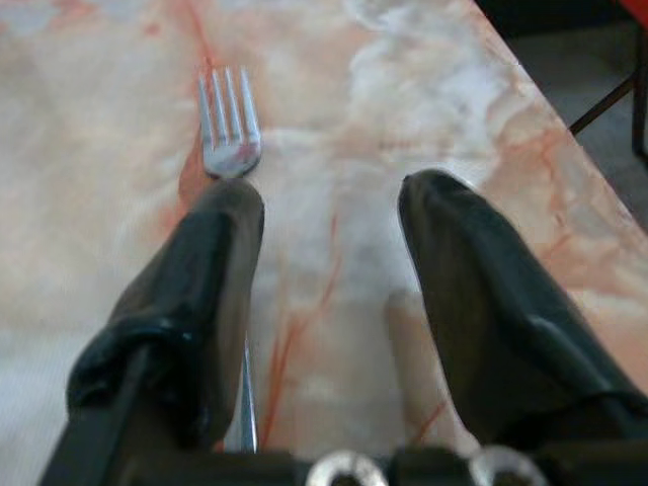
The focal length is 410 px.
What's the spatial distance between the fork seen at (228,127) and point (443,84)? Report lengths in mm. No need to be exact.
~102 mm
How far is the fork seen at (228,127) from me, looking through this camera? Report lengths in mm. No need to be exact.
~181 mm
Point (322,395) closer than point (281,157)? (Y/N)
Y
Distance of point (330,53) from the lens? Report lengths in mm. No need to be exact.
~215 mm
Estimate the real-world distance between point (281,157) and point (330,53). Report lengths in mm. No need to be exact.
~83 mm
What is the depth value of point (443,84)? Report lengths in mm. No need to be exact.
~190 mm
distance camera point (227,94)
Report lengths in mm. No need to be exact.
~197 mm
